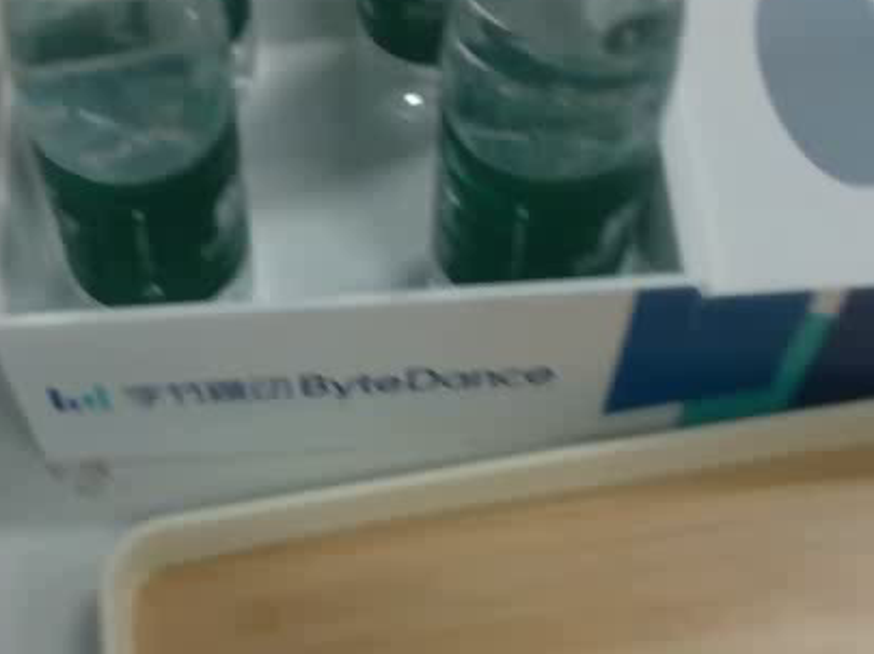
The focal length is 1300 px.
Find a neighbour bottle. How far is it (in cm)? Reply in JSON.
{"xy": [562, 55], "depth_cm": 31.5}
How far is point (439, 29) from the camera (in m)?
0.42
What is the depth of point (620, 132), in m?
0.33
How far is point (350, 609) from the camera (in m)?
0.40
